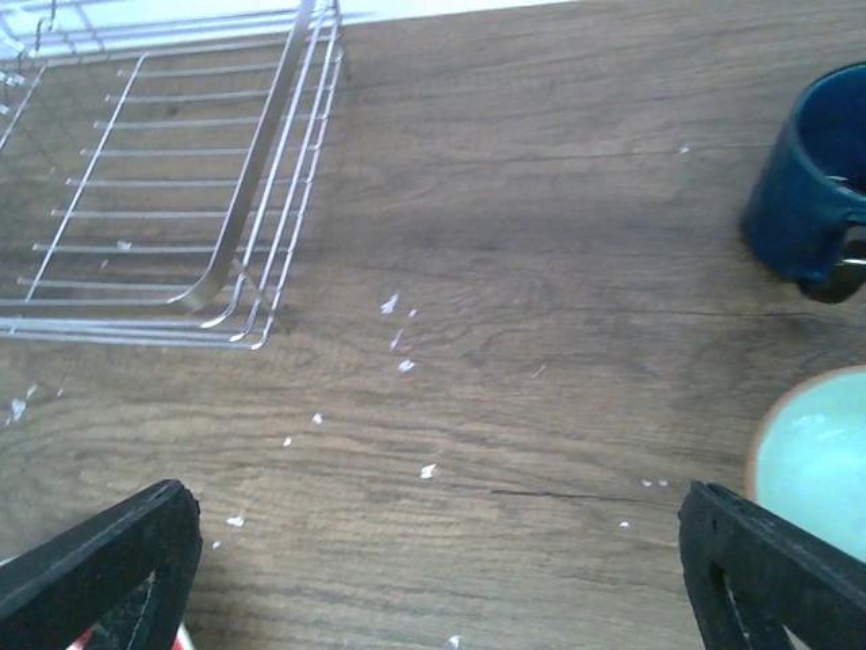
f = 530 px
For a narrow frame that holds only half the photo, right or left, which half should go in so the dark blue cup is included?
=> Right.
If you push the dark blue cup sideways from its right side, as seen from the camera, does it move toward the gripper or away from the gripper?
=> Toward the gripper.
